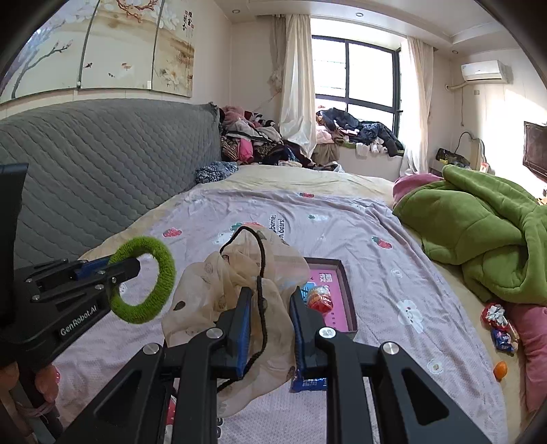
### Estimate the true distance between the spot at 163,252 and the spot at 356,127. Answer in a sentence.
They're about 3.17 metres apart.

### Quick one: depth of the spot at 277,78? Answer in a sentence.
It's roughly 2.09 metres from the lens.

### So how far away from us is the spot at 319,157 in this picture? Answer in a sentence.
I'd say 2.51 metres.

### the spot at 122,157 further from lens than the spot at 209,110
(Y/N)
N.

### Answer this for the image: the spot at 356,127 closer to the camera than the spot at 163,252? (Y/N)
N.

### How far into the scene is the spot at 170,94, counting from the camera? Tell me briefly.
Somewhere near 1.18 metres.

